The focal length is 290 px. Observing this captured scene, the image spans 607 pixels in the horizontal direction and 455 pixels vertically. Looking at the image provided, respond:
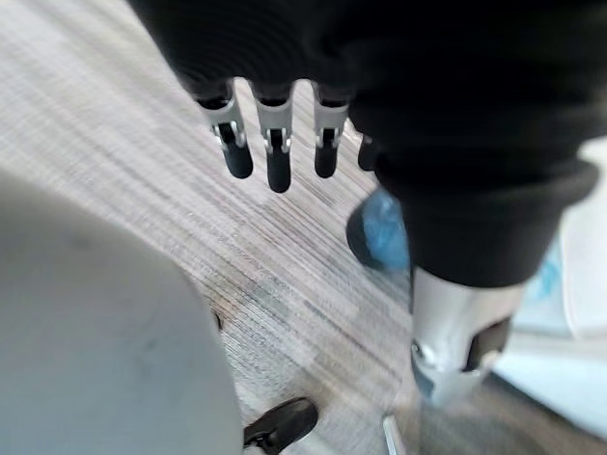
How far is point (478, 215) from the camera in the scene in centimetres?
4.7

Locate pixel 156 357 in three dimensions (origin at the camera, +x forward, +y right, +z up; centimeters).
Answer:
(14.5, -7.2, -6.4)

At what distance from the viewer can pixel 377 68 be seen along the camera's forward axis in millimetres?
48

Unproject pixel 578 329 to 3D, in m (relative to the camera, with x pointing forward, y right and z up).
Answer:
(0.373, 0.364, -0.135)

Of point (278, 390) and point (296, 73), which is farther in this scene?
point (278, 390)

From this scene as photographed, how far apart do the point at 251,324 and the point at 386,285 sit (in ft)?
1.01

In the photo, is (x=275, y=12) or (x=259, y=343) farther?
(x=259, y=343)

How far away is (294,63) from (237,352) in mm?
545

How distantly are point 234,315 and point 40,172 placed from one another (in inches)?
16.47

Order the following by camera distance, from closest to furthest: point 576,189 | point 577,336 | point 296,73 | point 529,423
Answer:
point 576,189
point 296,73
point 577,336
point 529,423

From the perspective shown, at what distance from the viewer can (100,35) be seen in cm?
62.4

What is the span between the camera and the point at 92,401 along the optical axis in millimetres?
120

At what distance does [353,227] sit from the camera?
0.64 m

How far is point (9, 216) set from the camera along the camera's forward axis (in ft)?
0.42

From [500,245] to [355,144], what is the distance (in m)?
0.72

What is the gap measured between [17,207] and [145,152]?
19.69 inches

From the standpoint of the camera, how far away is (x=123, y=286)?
0.15 m

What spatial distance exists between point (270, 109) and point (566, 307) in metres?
0.48

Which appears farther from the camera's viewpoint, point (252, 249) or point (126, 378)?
point (252, 249)

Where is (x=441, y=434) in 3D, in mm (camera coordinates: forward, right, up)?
(590, 288, -431)

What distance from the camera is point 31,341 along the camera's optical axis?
0.369 feet

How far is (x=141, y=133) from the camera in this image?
1.931 feet

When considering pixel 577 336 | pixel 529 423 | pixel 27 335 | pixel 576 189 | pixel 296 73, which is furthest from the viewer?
pixel 529 423
